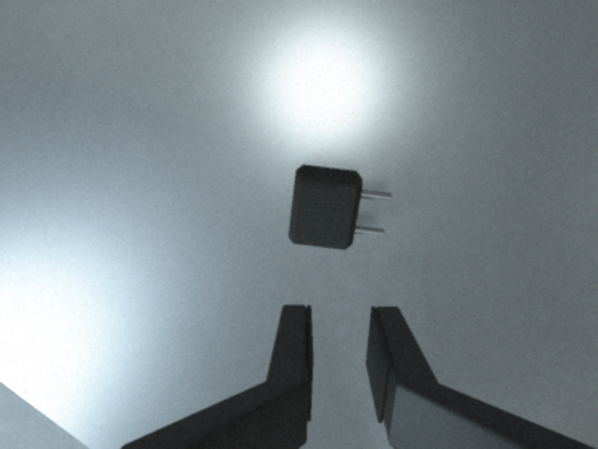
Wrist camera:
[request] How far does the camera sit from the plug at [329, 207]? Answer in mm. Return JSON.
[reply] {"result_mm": 195}
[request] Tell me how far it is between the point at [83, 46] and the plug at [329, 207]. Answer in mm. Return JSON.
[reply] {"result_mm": 136}
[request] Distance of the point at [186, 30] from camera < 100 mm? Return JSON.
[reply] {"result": false}
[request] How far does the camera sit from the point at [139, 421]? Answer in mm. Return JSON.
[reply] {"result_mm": 276}
